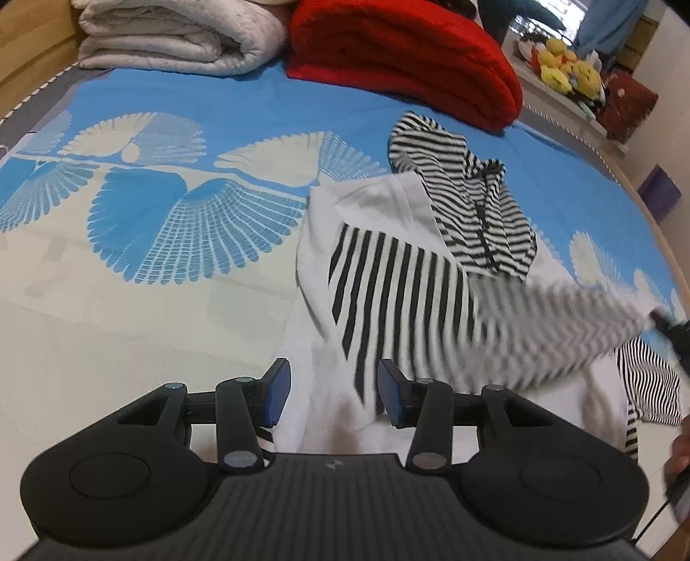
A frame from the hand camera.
Q: Estimate the real-world distance between point x=194, y=231 and point x=430, y=331.
A: 26.7 centimeters.
Q: Find the folded red blanket and give the pixel. (Use "NOT_FOUND" if it's out of view.)
A: x=400, y=64
Q: Does point x=86, y=402 lie farther from the camera than the blue patterned bed sheet at x=181, y=225? Yes or no? (Use "NOT_FOUND" if it's out of view.)
A: No.
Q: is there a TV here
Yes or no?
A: No.
Q: Point x=327, y=339 is how far from point x=318, y=264?
A: 8.3 centimeters.
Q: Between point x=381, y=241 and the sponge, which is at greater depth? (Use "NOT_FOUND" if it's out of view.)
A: NOT_FOUND
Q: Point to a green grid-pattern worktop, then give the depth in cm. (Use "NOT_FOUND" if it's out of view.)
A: NOT_FOUND
Q: Where in the image do you see a folded white quilt, and how far from the camera (in cm)? (Use "NOT_FOUND" if it's out of view.)
A: x=172, y=39, 46.2 centimeters
